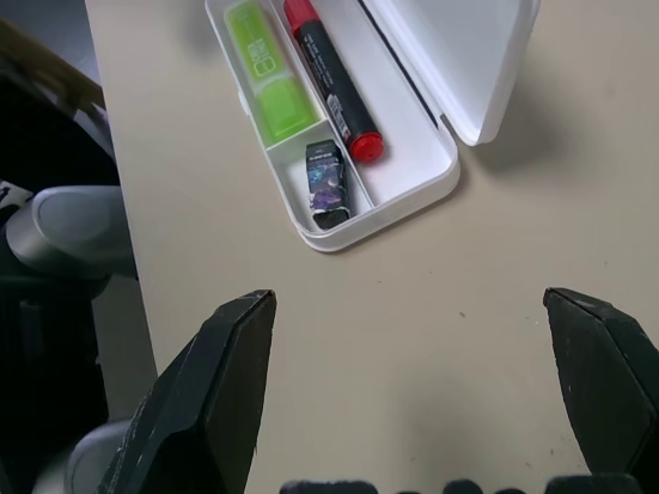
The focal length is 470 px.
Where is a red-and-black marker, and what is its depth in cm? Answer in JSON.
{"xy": [353, 121], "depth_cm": 23.1}
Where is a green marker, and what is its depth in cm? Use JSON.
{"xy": [284, 103], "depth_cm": 24.8}
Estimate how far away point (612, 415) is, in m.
0.09
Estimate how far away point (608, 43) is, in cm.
23.6
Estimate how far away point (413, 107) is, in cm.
24.1
